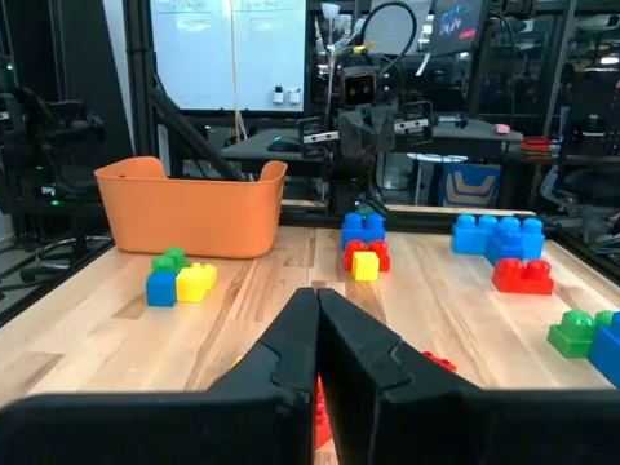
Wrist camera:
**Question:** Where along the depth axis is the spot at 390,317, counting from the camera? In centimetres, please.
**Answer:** 48

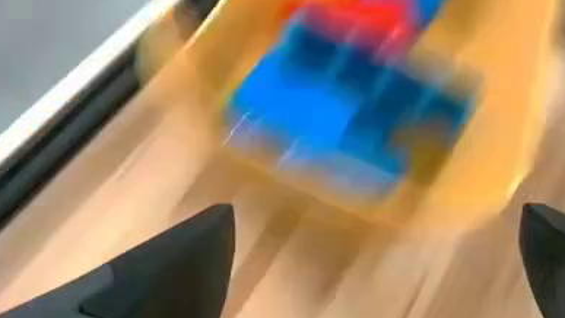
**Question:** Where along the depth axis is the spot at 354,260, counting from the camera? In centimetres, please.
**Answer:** 30

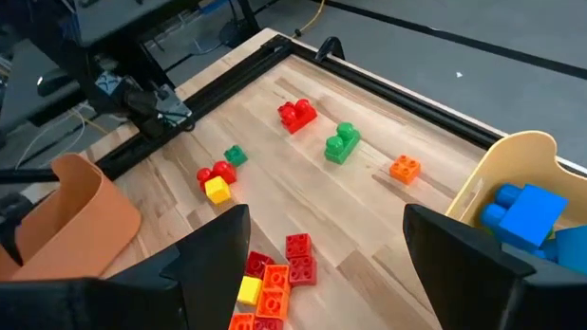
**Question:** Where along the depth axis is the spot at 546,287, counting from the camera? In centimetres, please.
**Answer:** 5

